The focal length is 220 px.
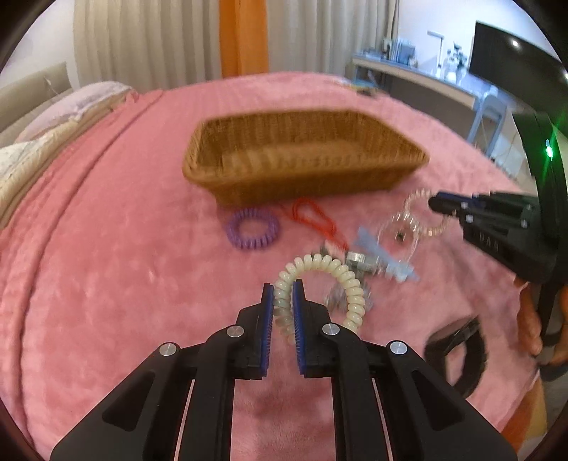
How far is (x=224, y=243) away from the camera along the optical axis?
0.203m

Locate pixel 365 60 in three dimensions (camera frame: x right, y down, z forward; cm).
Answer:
(72.9, -155.7, 139.5)

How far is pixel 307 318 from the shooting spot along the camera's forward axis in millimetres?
85

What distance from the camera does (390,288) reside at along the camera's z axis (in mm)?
169

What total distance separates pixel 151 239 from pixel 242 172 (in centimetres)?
12.6

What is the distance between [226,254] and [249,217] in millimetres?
50

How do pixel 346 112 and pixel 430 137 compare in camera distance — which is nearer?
pixel 346 112

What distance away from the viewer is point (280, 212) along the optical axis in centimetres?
22.9

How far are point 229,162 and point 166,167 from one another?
116 mm

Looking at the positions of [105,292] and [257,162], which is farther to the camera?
[257,162]

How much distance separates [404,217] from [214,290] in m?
0.211

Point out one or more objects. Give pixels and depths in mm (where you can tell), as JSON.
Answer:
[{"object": "purple spiral tie", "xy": [253, 232]}, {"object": "black watch", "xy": [458, 348]}, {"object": "cream spiral hair tie", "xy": [334, 271]}, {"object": "brown wicker basket", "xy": [249, 177], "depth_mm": 175}, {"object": "red cord", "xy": [312, 216]}, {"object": "blue clip", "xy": [383, 255], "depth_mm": 186}]

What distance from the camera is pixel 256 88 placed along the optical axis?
71.6 cm

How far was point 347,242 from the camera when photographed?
0.666 feet

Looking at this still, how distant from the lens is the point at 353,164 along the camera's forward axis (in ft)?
0.625

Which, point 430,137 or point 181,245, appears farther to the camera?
point 430,137

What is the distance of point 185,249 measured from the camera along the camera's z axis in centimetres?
19.7

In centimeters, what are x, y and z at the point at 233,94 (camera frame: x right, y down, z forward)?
(-17.8, -49.6, 64.8)
